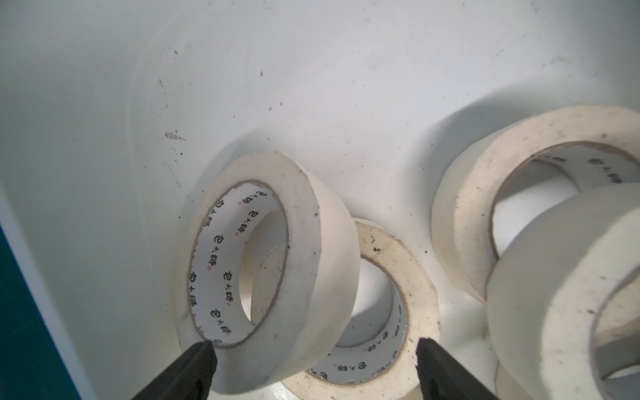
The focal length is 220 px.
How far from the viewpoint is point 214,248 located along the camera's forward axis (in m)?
0.144

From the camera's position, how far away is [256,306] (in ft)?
0.472

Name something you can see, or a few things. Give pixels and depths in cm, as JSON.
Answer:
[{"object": "tilted roll", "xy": [304, 242], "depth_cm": 9.0}, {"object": "flat roll", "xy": [416, 287], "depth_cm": 13.0}]

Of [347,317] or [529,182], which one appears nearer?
[347,317]

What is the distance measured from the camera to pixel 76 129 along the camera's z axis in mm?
134

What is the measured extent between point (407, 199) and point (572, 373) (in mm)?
104

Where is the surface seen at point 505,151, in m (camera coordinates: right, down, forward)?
(0.099, -0.028, 0.118)

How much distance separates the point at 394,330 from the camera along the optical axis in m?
0.155

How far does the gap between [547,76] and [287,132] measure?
171mm

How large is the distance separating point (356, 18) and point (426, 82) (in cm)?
6.3

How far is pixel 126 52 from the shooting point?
0.484 ft

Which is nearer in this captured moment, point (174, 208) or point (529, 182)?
point (529, 182)

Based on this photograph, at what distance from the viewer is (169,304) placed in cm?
14.7

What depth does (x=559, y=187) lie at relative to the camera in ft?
0.474

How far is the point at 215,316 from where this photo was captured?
13.0 cm

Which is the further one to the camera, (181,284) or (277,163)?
(181,284)

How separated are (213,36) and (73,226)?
0.144 m

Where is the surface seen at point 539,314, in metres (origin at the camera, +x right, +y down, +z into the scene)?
(0.090, 0.040, 0.090)
